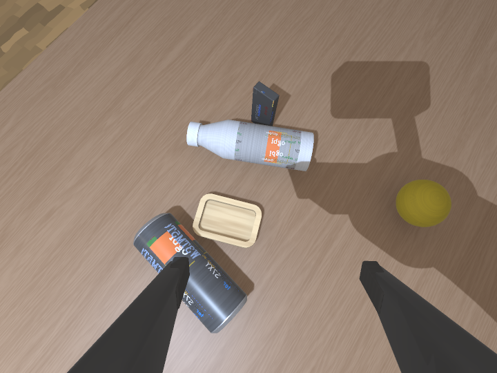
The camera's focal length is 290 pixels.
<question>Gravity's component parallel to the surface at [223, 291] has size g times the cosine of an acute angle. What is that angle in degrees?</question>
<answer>60 deg</answer>
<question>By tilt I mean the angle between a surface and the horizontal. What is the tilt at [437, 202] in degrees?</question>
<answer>9 deg</answer>
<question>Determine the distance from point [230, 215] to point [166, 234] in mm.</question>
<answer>84 mm</answer>
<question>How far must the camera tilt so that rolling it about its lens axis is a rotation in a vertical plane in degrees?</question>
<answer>75 deg</answer>
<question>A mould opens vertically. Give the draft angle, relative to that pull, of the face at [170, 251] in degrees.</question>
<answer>86 deg</answer>
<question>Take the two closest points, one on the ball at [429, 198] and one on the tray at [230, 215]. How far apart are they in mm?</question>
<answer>163 mm</answer>
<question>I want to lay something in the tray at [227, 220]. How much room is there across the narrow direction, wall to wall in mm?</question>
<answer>39 mm</answer>
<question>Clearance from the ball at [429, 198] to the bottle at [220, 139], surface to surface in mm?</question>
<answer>113 mm</answer>
